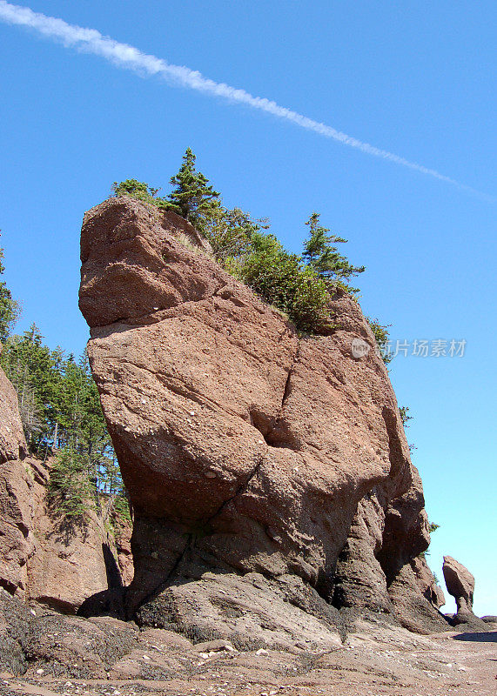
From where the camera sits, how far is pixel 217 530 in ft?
32.8

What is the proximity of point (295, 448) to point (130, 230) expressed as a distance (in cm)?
464

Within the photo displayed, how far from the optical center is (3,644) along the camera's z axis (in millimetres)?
6359

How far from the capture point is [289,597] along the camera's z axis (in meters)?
9.73

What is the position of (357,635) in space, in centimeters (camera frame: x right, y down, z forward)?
(176, 465, 989)

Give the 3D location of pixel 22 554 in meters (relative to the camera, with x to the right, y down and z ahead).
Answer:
(-5.90, 5.38, 15.94)

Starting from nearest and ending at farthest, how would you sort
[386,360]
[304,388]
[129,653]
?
[129,653] → [304,388] → [386,360]

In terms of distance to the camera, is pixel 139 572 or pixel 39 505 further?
pixel 39 505

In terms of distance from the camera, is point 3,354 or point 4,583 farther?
point 3,354

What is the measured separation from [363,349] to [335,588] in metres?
4.79

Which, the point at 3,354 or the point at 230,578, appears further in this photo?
the point at 3,354

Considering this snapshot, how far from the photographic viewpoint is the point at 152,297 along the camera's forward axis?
33.1 feet

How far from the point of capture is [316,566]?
10.5 metres

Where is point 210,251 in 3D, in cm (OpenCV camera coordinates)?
(-79, -200, 1270)

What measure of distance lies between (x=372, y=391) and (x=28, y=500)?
33.1 ft

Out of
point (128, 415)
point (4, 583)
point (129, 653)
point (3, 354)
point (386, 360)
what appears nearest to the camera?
point (129, 653)

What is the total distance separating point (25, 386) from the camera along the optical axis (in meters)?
23.8

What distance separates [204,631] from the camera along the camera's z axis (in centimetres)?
825

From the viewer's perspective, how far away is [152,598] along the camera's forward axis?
357 inches

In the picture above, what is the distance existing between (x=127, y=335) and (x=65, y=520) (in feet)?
43.5

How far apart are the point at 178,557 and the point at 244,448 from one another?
6.66ft

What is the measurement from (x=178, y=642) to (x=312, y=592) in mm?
2986

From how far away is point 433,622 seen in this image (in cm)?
1430
